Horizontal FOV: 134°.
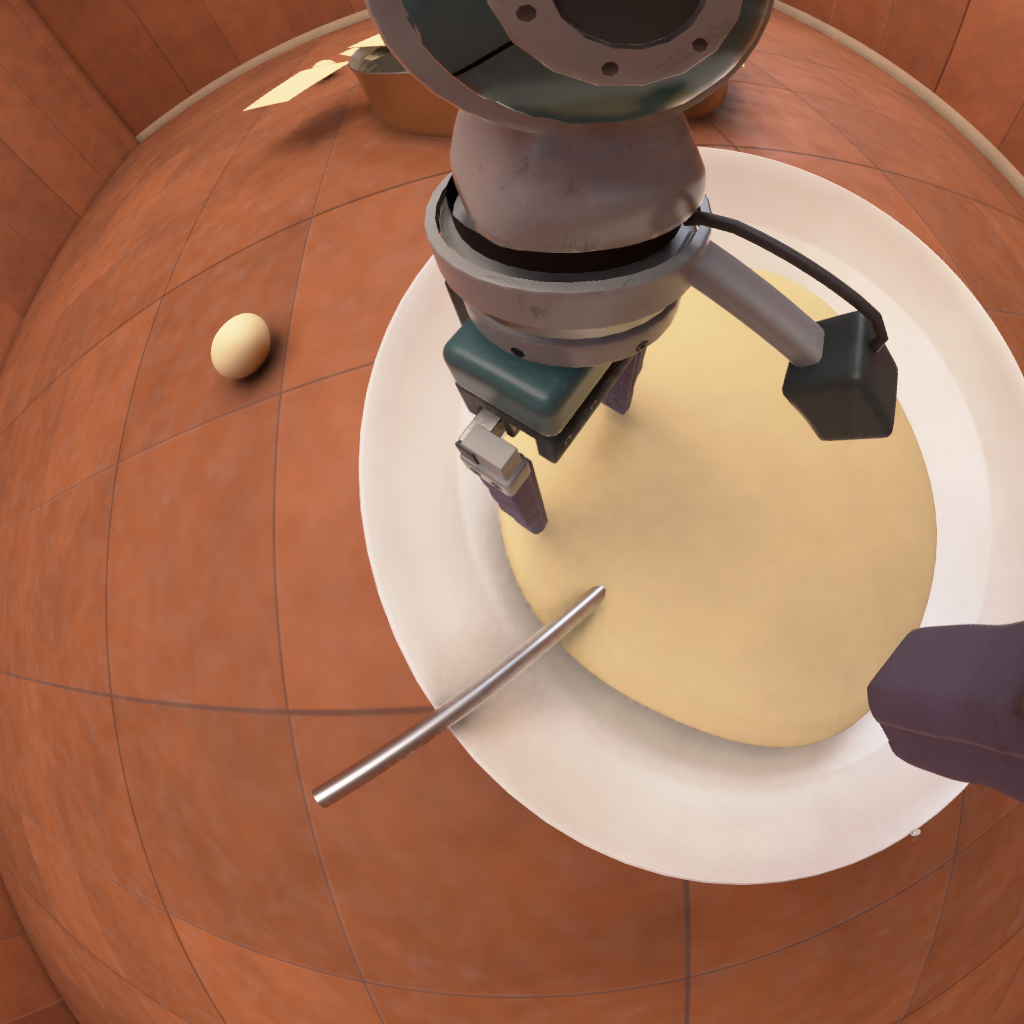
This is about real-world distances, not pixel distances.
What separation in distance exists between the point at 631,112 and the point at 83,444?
906 mm

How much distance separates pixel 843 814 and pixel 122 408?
3.251ft

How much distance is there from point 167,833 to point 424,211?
2.910 ft

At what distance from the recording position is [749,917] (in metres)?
0.238

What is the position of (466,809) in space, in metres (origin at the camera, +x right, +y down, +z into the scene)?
(-0.038, 0.249, 0.308)

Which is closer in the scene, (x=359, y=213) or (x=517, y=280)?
(x=517, y=280)

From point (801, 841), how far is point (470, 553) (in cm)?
31.2

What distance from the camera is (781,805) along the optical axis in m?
0.215

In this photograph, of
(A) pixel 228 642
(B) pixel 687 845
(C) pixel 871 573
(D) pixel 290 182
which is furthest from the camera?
(D) pixel 290 182

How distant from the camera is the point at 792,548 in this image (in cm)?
23.8

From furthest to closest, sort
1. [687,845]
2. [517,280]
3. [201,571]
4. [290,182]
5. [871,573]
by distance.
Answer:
[290,182]
[201,571]
[871,573]
[687,845]
[517,280]

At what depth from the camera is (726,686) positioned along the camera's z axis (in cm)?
23.0

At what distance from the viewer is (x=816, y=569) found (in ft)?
0.766

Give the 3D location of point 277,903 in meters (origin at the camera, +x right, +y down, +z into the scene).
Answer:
(-0.257, 0.429, 0.294)

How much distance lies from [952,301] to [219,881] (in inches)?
41.24

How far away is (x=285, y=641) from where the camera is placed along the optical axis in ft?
1.201

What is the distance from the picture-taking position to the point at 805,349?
80mm

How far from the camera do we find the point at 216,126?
866 millimetres

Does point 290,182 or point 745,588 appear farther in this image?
point 290,182

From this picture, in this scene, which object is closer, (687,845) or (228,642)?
(687,845)

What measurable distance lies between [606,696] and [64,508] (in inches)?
34.67

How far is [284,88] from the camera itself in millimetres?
524

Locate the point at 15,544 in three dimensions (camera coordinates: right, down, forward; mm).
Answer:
(-1076, 70, 505)
